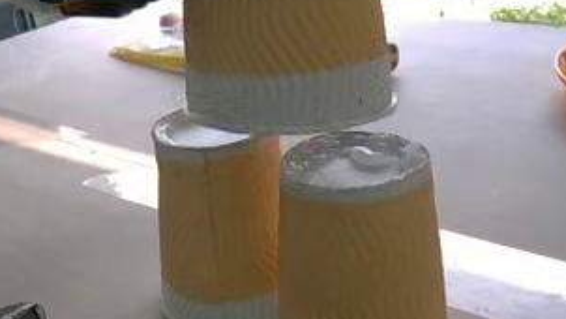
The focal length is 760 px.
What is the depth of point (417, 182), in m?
0.257
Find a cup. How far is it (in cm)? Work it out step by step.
Pixel: (364, 318)
Edge pixels: (280, 271), (443, 271)
Span in pixels = 443 - 280 = 163 px
Real span ~ 5.9 cm
Depth = focal length * real span / span in pixels = 760 * 5.9 / 163 = 27.5 cm
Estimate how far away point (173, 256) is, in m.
0.326
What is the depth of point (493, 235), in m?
0.375
